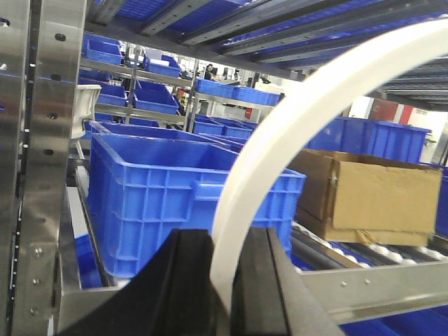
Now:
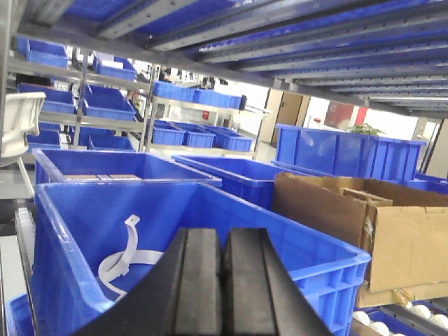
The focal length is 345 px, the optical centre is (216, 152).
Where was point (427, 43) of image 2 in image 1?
hidden
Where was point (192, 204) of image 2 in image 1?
[203, 160]
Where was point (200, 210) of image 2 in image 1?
[209, 163]
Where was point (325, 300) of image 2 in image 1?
[265, 196]
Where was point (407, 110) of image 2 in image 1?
[427, 104]
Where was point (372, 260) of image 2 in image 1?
[335, 202]
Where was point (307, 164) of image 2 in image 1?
[318, 145]
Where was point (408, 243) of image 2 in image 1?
[370, 194]
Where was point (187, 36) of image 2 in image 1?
[207, 31]
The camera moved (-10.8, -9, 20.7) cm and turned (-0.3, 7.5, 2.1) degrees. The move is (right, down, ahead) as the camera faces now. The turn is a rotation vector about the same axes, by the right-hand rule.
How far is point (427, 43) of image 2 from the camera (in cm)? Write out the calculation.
In image 1: hidden, so can't triangulate
Depth by eye ≈ 67.5 cm
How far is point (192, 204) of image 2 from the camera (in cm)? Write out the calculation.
In image 1: (203, 160)
Lens distortion: small
Without the rotation = (203, 160) rotated by (0.3, -7.5, -2.1) degrees = (158, 160)
Parallax in y = 160 - 204 = -44 px
Pixels from centre = 160 - 152 = 8 px
Depth = (focal length * move down - pixels from centre * move ahead) / parallax = (345 * (-9) - 8 * 20.7) / (-44) = (-3105 - 165.6) / (-44) = -3270.6 / (-44) = 74.3 cm
